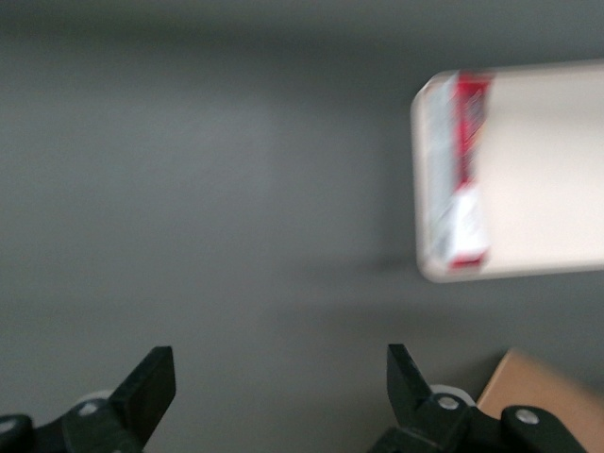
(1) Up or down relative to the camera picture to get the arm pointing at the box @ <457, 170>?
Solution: up
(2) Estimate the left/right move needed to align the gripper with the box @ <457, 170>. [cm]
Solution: right: 19.1
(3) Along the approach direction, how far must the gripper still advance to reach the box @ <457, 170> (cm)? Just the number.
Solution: 27.6
